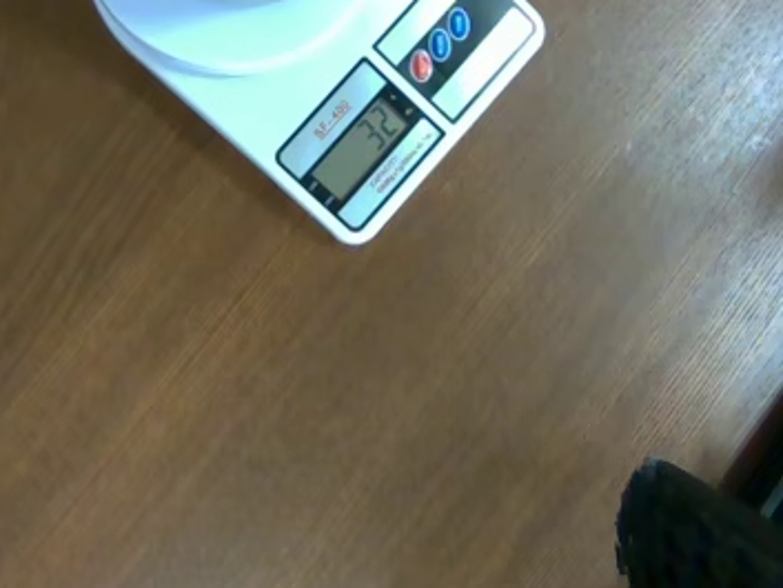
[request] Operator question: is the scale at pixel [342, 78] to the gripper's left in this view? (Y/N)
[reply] N
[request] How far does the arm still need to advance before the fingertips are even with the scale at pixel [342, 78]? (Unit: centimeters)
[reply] ~27.9 centimeters
